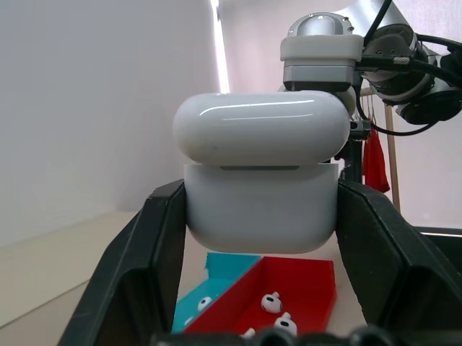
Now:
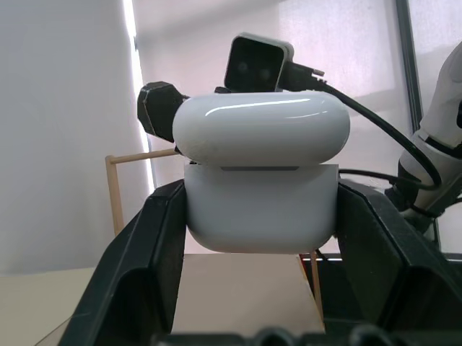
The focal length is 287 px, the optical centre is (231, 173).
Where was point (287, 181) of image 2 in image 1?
moved
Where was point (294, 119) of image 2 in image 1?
moved
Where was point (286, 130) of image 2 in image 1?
moved
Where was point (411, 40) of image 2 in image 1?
out of view
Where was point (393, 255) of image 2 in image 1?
on the gripper
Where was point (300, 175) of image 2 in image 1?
on the gripper
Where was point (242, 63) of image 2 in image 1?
moved
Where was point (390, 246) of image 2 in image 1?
on the gripper
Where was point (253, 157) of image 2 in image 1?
on the gripper
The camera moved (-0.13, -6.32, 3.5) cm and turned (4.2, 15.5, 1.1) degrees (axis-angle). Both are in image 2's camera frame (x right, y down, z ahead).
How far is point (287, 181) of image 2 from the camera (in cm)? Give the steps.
In image 1: it moved, so can't triangulate
Estimated depth ≈ 8.8 cm
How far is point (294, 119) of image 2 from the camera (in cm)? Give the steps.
In image 1: it moved, so can't triangulate
Estimated depth ≈ 7.6 cm
